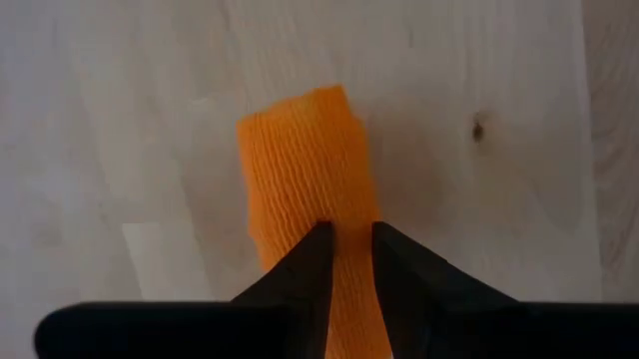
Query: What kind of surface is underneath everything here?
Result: It is a pale wooden surface with visible grain and a dark knot.
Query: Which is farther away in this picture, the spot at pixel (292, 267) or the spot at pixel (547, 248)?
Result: the spot at pixel (547, 248)
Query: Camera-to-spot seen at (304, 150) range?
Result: roughly 10.5 centimeters
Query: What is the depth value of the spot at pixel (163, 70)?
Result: roughly 13.9 centimeters
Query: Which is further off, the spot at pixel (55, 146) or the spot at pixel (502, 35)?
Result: the spot at pixel (55, 146)
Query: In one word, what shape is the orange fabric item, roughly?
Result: Rectangular
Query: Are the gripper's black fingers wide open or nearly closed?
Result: Nearly closed
